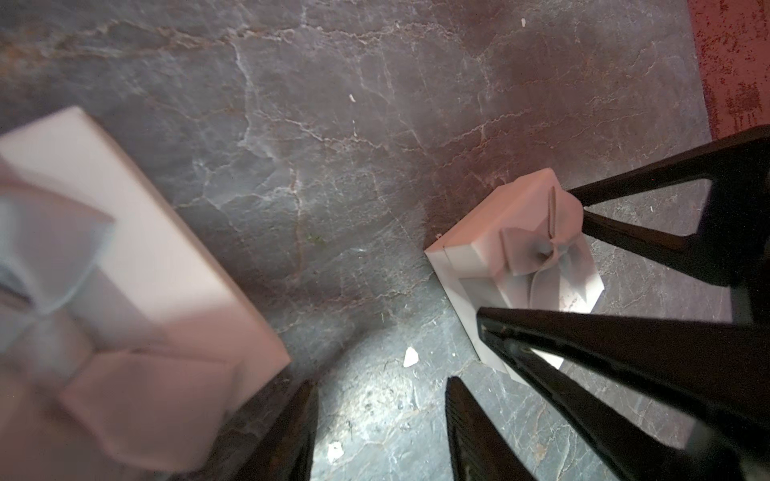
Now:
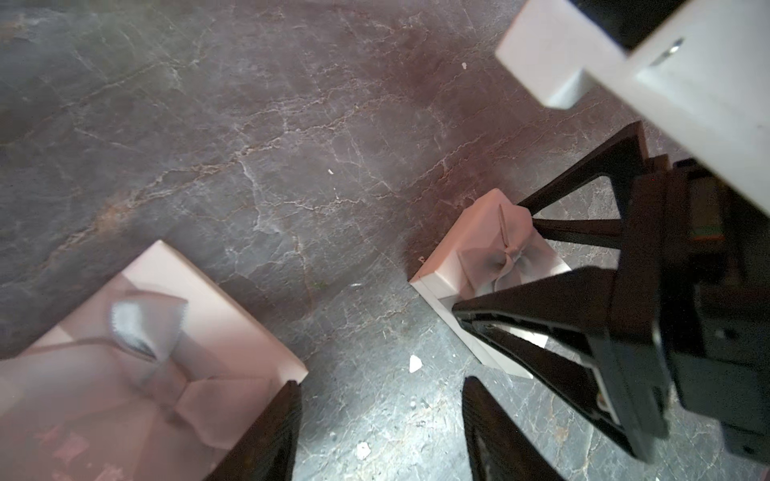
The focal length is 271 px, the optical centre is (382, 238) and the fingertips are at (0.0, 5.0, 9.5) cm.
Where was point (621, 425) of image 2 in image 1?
out of view
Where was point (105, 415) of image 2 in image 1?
out of view
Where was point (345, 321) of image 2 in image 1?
[340, 292]
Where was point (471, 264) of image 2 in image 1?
[513, 245]
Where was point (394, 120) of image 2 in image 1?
[437, 59]
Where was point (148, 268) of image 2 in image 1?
[46, 149]
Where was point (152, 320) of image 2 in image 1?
[39, 239]
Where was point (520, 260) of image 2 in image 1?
[563, 257]
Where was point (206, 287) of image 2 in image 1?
[154, 207]
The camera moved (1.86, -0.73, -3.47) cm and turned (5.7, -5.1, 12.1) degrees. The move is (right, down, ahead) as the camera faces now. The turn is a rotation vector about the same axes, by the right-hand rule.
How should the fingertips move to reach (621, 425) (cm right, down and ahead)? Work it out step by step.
In image 1: out of view, so can't triangulate
Depth ~ 8.8 cm
Right of the camera ~ 7.8 cm
Down from the camera ~ 5.7 cm
Offset = (right, down, depth) - fingertips = (7.8, 5.7, 8.8) - (0.0, 5.0, 9.5) = (7.8, 0.7, -0.7) cm
Would the fingertips close on that exact spot? no
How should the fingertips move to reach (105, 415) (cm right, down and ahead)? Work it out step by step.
In image 1: out of view, so can't triangulate
Depth ~ 8.1 cm
Right of the camera ~ -8.3 cm
Down from the camera ~ 4.9 cm
Offset = (right, down, depth) - fingertips = (-8.3, 4.9, 8.1) - (0.0, 5.0, 9.5) = (-8.3, -0.1, -1.4) cm
Would the fingertips close on that exact spot? no
